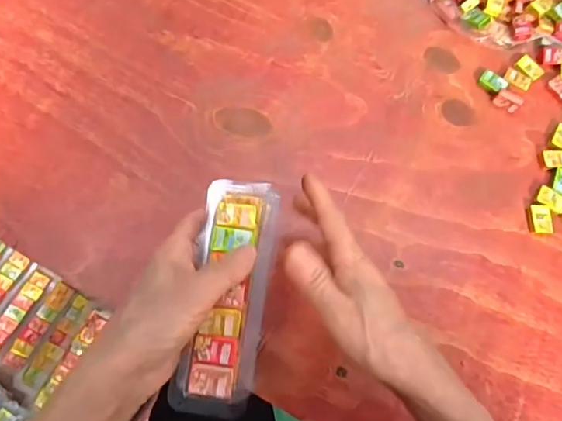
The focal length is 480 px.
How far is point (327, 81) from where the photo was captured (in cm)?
45.9

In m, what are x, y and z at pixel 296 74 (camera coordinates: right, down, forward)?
(0.015, -0.131, 0.458)

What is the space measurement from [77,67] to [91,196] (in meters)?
0.128

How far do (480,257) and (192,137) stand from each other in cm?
27.2

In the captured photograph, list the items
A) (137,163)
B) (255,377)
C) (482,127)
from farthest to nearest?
(482,127), (137,163), (255,377)

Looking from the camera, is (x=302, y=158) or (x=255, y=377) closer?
(x=255, y=377)

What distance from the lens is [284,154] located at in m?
0.431

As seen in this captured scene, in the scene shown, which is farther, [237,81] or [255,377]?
[237,81]

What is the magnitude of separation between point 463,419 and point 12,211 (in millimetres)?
360

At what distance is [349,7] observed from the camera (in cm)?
48.8

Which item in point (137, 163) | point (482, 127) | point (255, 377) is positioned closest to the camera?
point (255, 377)

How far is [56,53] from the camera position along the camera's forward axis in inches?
17.20

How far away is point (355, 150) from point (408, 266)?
0.375ft

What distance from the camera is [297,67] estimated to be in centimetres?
46.0

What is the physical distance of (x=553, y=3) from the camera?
1.594ft

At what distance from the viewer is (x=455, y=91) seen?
1.536 ft

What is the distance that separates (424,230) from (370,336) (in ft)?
0.573

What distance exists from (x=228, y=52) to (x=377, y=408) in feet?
1.117

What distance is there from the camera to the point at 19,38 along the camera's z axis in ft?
1.433

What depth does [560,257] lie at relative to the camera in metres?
0.427

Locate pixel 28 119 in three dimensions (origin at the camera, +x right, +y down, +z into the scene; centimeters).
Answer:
(-22.0, -7.9, 41.1)

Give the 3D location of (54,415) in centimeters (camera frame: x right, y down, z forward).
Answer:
(-11.4, 10.3, 24.0)
